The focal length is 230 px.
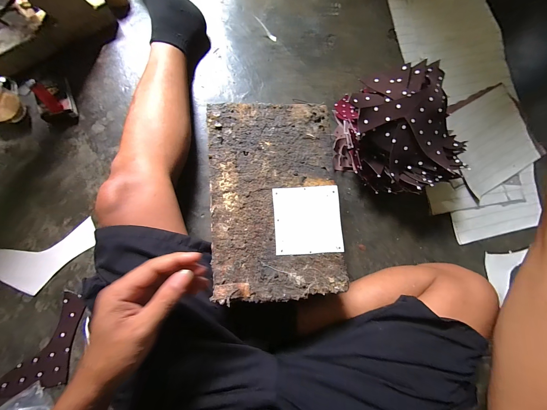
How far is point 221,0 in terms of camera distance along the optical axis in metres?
0.59

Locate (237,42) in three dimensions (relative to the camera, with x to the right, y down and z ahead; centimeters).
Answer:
(-9.1, -40.7, 57.8)

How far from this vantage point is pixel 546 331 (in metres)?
0.22

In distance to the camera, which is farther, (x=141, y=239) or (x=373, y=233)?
(x=373, y=233)

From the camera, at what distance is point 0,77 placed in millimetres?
456

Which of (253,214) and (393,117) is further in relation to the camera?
(393,117)

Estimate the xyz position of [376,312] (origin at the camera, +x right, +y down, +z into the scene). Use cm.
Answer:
(17.8, 18.6, 39.9)

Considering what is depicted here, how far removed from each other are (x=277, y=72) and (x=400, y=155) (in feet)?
1.18

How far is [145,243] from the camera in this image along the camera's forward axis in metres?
0.34

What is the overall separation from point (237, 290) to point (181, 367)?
0.442ft

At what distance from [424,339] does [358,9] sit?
787 millimetres

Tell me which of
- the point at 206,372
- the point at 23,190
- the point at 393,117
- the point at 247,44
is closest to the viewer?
the point at 206,372

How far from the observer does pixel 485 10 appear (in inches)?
25.54

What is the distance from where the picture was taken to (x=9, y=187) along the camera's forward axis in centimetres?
47.5

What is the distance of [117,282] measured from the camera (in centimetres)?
22.8

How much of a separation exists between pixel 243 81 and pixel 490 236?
0.69 metres

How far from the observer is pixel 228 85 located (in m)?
0.56

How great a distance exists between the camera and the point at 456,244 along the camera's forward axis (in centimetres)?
54.3

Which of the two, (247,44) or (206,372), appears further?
(247,44)

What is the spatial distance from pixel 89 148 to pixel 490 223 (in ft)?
3.06

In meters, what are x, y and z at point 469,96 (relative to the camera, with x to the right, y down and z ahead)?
(0.513, -0.283, 0.603)

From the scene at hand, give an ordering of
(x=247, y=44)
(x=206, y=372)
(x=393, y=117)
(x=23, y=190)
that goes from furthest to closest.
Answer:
(x=247, y=44) > (x=23, y=190) > (x=393, y=117) > (x=206, y=372)

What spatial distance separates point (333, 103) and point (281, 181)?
329 mm
